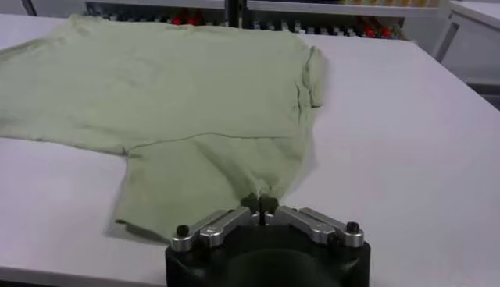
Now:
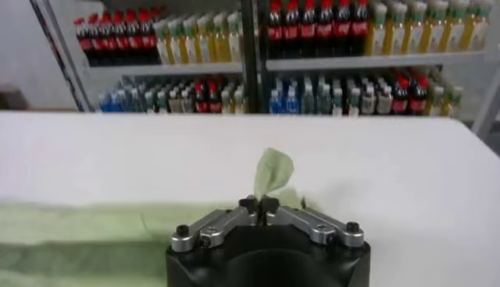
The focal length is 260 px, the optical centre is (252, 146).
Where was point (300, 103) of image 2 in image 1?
hidden
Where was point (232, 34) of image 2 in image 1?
out of view
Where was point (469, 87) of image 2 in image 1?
[422, 42]
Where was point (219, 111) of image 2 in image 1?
hidden
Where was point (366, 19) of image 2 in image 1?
out of view
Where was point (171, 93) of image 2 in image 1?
hidden
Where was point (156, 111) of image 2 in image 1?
hidden
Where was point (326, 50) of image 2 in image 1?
out of view
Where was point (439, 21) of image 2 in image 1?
out of view
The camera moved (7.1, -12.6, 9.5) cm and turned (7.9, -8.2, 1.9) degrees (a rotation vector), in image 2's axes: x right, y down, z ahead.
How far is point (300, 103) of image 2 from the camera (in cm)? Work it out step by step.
Same point in image 1: hidden, so can't triangulate
Depth ~ 128.8 cm
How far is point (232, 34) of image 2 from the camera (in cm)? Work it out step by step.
Same point in image 1: out of view, so can't triangulate
Depth ~ 117.6 cm
